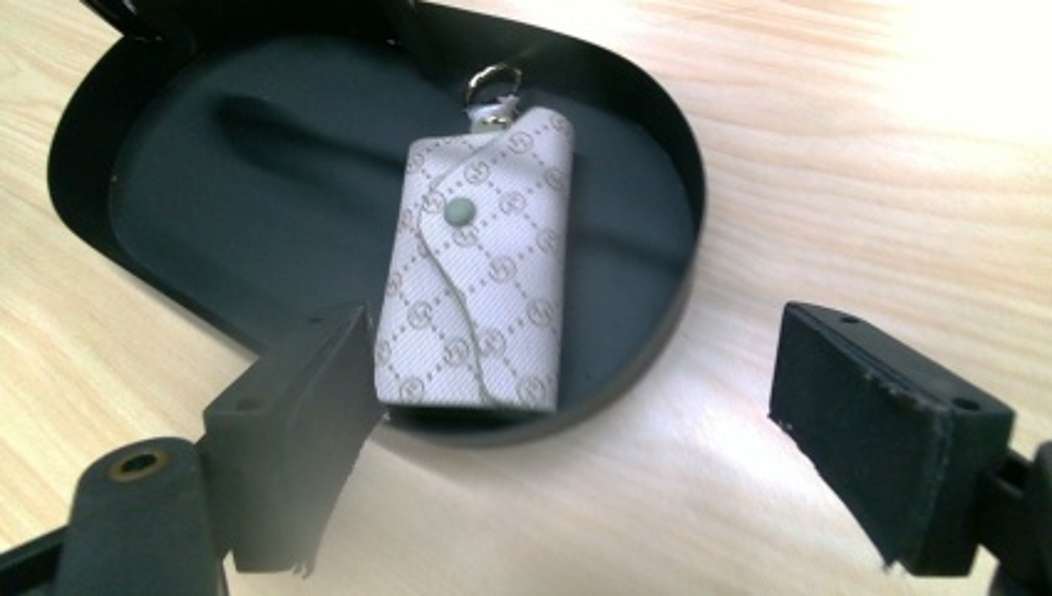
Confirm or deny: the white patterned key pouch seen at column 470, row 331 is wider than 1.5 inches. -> Yep
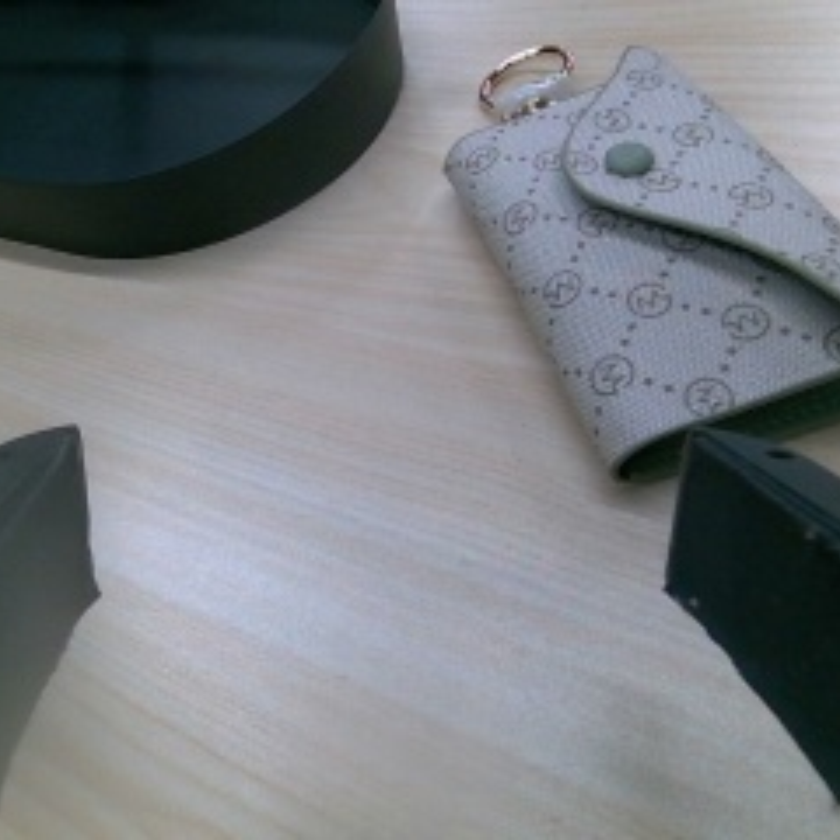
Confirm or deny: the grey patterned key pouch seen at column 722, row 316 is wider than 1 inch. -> Yep
